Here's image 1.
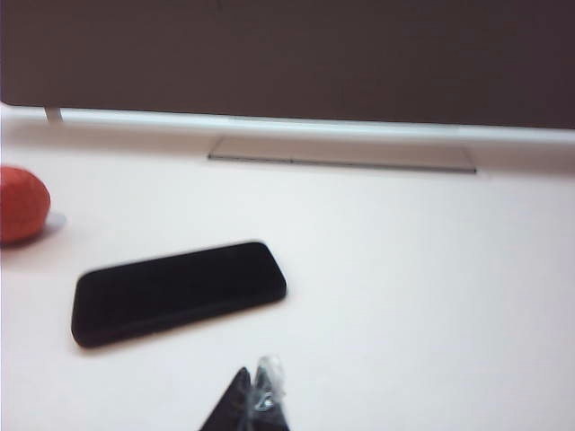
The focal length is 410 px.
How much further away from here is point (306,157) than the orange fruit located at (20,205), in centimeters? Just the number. 21.0
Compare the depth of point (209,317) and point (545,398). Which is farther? point (209,317)
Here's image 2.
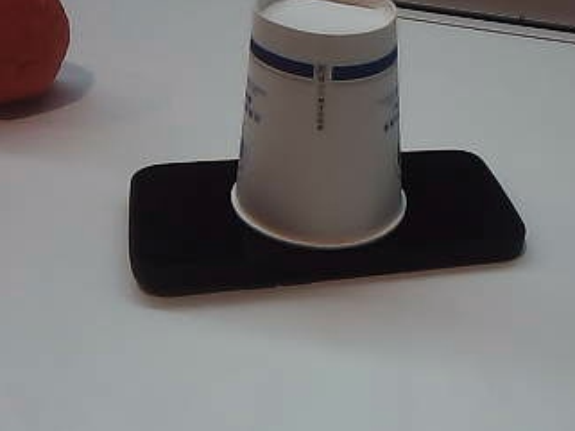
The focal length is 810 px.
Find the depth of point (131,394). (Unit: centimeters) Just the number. 28.1
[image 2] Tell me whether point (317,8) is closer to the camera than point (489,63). yes
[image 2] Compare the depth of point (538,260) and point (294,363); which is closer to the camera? point (294,363)
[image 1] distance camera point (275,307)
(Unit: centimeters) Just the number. 33.0
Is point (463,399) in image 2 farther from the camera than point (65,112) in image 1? no
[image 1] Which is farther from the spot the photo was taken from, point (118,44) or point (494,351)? point (118,44)
